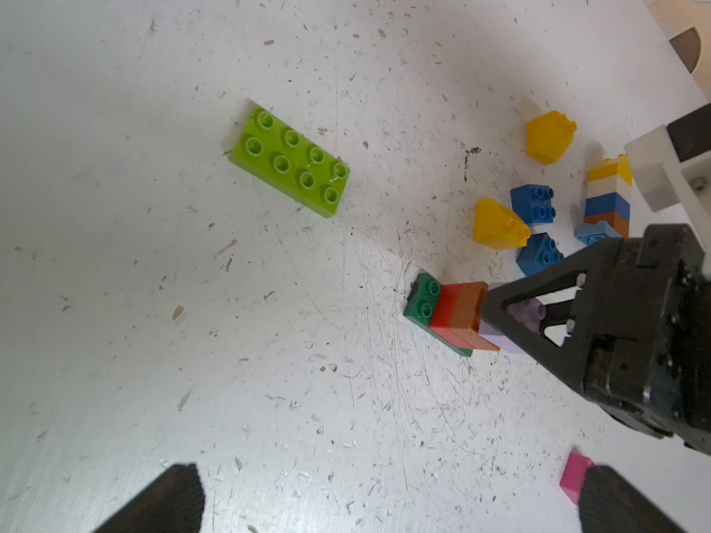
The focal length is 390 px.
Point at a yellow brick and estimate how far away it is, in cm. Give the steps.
Position in the image: (500, 230)
Edge pixels: (475, 217), (529, 238)
Span in the image = √((529 − 475)² + (238 − 217)²) = 58 px
True span ≈ 4.3 cm
Distance = focal length × true span ÷ span in the image = 390 × 4.3 ÷ 58 = 28.9 cm
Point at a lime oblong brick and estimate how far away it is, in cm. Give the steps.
Position in the image: (277, 154)
Edge pixels: (243, 132), (344, 193)
Span in the image = √((344 − 243)² + (193 − 132)²) = 118 px
True span ≈ 6.3 cm
Distance = focal length × true span ÷ span in the image = 390 × 6.3 ÷ 118 = 20.8 cm
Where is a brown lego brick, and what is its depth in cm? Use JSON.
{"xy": [614, 218], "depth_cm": 39.2}
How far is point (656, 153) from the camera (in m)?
0.197
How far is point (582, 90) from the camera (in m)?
0.441
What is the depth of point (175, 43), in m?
0.199
